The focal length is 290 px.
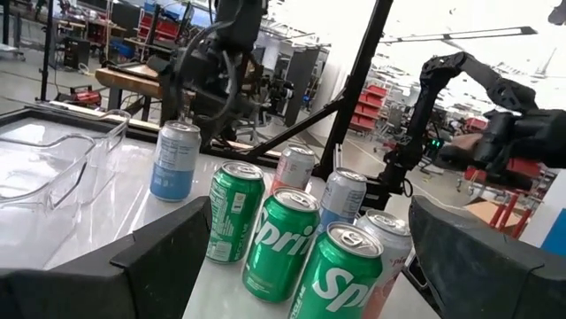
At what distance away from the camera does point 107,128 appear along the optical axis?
0.686 metres

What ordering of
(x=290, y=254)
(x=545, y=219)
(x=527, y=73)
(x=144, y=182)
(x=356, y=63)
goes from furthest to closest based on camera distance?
1. (x=527, y=73)
2. (x=545, y=219)
3. (x=356, y=63)
4. (x=144, y=182)
5. (x=290, y=254)

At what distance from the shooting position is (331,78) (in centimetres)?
458.4

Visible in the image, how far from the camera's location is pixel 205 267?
1.186ft

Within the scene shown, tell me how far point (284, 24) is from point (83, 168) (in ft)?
15.554

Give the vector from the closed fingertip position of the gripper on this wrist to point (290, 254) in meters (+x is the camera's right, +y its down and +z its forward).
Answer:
(-0.004, 0.081, 0.200)

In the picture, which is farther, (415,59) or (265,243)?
(415,59)

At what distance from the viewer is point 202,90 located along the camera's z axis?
0.438 metres

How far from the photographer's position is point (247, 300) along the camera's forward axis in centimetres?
33.0

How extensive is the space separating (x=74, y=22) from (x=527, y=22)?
19.192 feet

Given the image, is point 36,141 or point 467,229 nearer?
point 467,229

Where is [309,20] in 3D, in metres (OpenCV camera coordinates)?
(0.389, -2.190, 4.426)

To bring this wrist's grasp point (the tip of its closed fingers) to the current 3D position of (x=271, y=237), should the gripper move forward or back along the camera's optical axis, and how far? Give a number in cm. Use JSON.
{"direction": "forward", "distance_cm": 19.8}

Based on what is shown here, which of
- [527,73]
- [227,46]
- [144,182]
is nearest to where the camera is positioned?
[227,46]

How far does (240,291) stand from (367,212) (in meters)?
0.179

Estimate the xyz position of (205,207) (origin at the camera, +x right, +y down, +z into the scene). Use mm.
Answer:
(-27, 16, 98)

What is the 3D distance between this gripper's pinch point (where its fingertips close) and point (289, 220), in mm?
195

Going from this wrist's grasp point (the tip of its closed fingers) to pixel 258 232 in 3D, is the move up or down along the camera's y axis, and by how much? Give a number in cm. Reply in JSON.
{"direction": "down", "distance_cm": 6.0}

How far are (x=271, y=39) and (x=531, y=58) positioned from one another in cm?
351.5

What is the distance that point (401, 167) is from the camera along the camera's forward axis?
881 millimetres

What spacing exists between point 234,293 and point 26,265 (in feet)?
0.699

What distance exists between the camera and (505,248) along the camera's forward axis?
0.068 metres

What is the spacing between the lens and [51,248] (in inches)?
12.44

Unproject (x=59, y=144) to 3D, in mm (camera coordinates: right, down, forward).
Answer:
(-442, -34, 556)

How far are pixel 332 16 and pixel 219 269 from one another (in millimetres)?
4714

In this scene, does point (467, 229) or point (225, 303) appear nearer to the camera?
point (467, 229)

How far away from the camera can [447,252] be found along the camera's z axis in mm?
83
